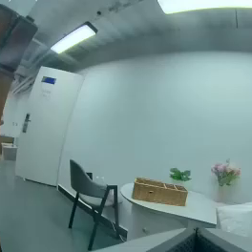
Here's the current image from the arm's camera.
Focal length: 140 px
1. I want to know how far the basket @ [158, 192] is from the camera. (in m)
0.7 metres from the camera.
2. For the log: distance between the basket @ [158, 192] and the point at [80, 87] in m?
approx 2.7 metres
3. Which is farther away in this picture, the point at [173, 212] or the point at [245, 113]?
The point at [245, 113] is the more distant one.
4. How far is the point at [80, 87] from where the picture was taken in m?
The point at [80, 87] sits about 3.0 metres away.
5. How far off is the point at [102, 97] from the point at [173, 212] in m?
I'd say 2.0 metres.
